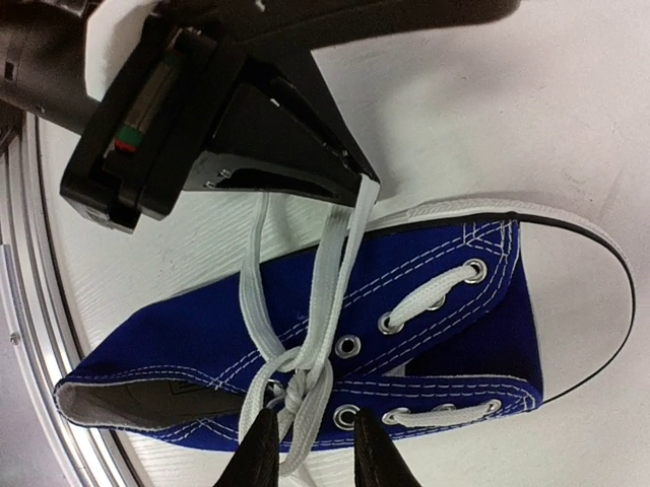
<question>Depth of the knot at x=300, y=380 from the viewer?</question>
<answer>The camera is 11.1 centimetres from the knot at x=300, y=380.</answer>
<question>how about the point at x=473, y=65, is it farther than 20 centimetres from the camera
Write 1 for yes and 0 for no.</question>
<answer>0</answer>
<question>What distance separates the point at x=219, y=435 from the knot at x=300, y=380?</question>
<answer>Somewhere around 3.9 centimetres.</answer>
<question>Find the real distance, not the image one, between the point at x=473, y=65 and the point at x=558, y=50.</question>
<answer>Looks like 5.3 centimetres.</answer>
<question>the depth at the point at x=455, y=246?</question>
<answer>The camera is 11.9 centimetres from the point at x=455, y=246.</answer>
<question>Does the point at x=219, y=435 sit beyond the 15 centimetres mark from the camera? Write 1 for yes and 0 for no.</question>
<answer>0</answer>
